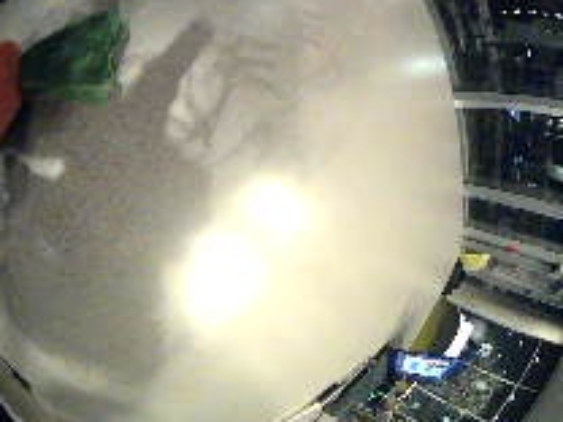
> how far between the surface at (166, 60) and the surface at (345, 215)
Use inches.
8.0 in
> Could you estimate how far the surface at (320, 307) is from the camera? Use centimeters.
23.3 cm
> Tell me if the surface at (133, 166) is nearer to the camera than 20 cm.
yes
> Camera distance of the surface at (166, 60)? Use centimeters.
9.2 cm
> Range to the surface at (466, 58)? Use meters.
1.398 m
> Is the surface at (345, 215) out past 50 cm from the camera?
no
